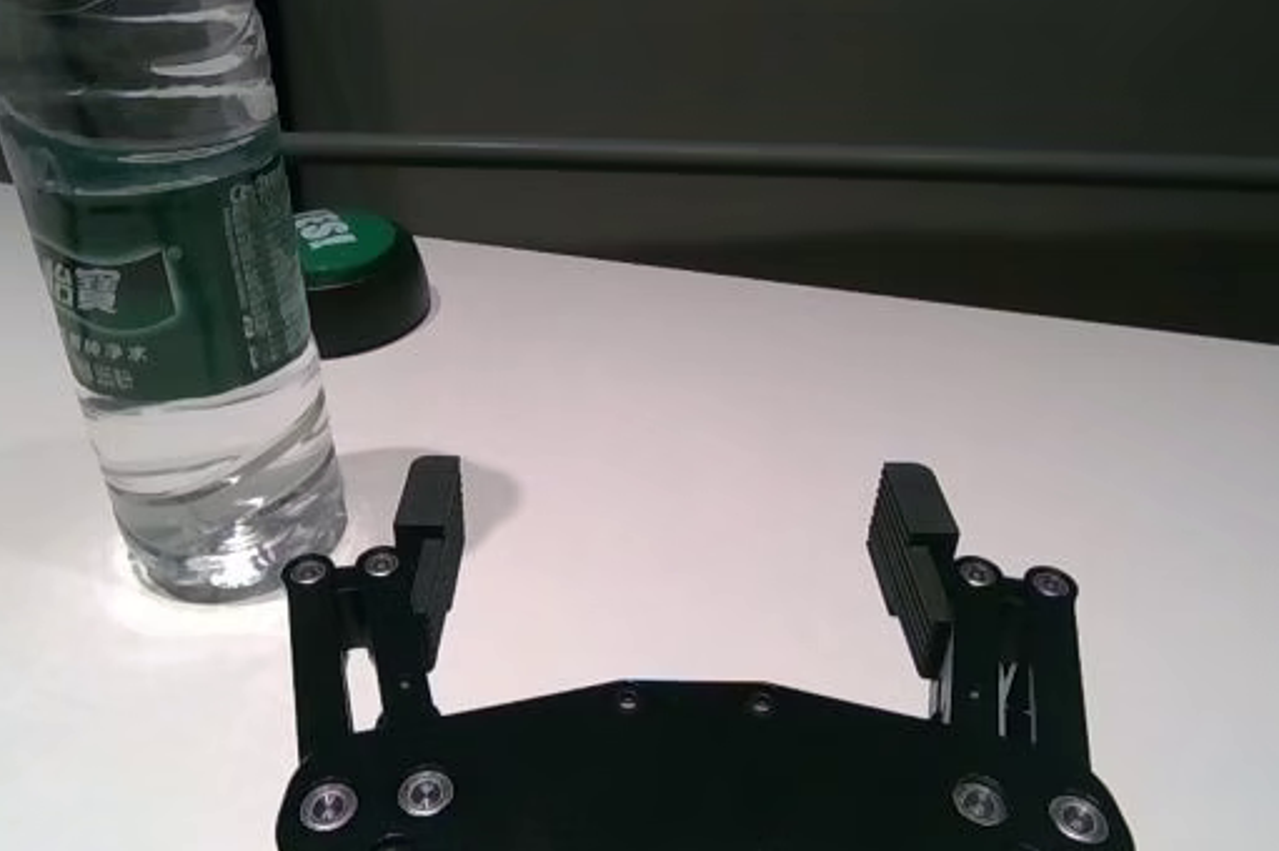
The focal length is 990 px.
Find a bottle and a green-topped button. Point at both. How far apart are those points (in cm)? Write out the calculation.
Bottle: pixel (116, 36), depth ≈ 19.1 cm
Green-topped button: pixel (366, 286), depth ≈ 38.1 cm
Difference across the image ≈ 3.4 cm
Depth difference = 38.1 - 19.1 = 19.0 cm
Total distance = sqrt(difference across the image^2 + depth difference^2) = sqrt(3.4^2 + 19.0^2) = 19.3 cm
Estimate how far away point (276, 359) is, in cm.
24.4
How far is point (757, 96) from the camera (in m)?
0.845
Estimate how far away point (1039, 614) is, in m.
0.139
